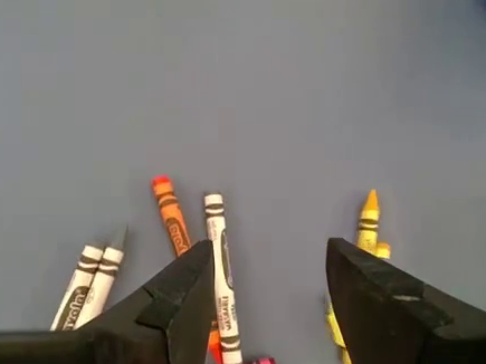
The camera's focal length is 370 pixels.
gripper line to the white crayon @ (227, 318), vertical (wrist cam): down: 0.052m
the orange crayon @ (172, 217) from gripper fingertips: 0.074m
the white crayon @ (227, 318) left-right relation to gripper: left
